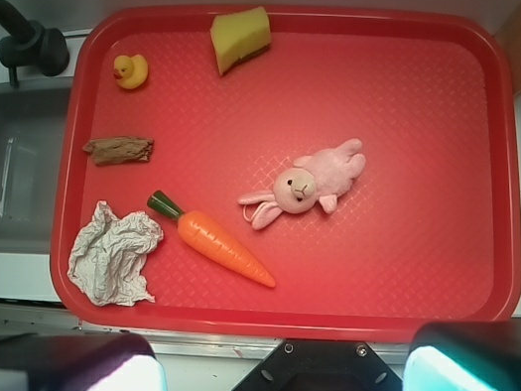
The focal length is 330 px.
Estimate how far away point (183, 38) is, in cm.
32.1
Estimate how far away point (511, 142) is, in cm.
28.9
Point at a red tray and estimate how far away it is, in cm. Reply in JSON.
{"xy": [419, 271], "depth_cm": 29.4}
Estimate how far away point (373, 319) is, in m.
0.29
